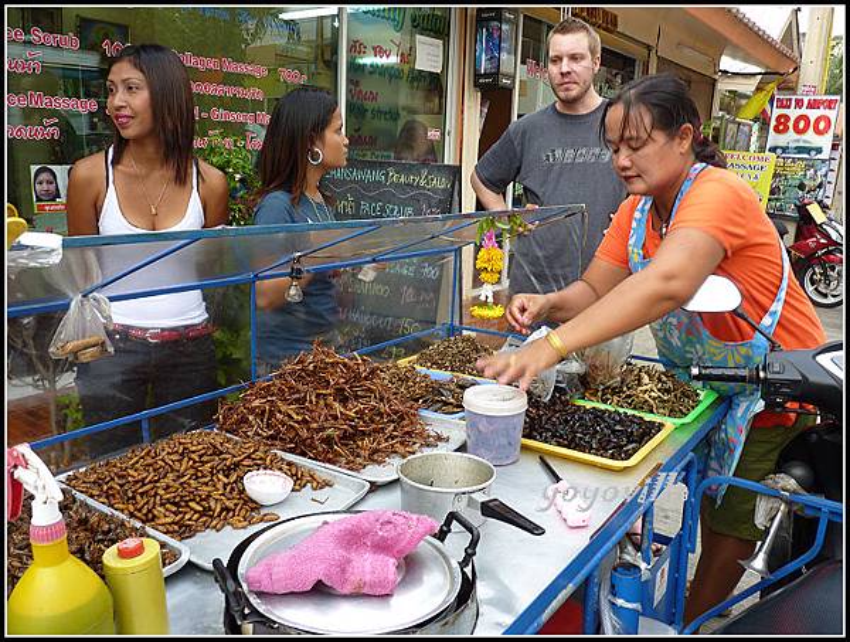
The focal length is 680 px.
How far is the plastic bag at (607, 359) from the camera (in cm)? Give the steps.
Edges: (581, 359), (634, 340)
Real size: about 20.5 cm
Size in pixels = sqrt((634 - 581)^2 + (359 - 340)^2) = 56 px
Distance = focal length * real size / size in pixels = 680 * 20.5 / 56 = 248.9 cm
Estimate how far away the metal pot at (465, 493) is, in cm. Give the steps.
Edges: (400, 507), (540, 526)
Real size: about 32.1 cm
Size in pixels = sqrt((540 - 400)^2 + (526 - 507)^2) = 141 px
Distance = focal length * real size / size in pixels = 680 * 32.1 / 141 = 154.8 cm
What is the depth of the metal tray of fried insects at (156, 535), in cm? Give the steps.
Edges: (58, 481), (170, 576)
Real size: about 30.6 cm
Size in pixels = sqrt((170 - 58)^2 + (576 - 481)^2) = 147 px
Distance = focal length * real size / size in pixels = 680 * 30.6 / 147 = 141.6 cm
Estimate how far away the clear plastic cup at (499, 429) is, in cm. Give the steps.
Edges: (495, 383), (495, 466)
Real size: about 23.3 cm
Size in pixels = 466 - 383 = 83 px
Distance = focal length * real size / size in pixels = 680 * 23.3 / 83 = 190.9 cm
